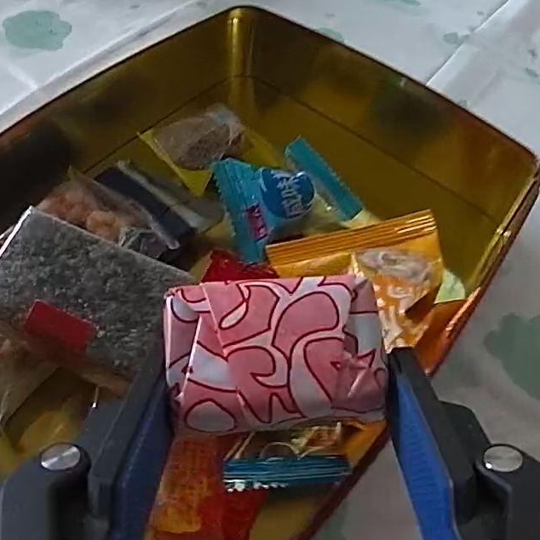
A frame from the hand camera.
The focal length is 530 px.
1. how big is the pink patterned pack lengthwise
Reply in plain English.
I make the pink patterned pack about 1.8 in.
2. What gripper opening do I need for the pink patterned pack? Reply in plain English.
Best guess: 1.3 in.
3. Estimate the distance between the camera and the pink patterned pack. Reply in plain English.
Roughly 4.2 in from the viewpoint.
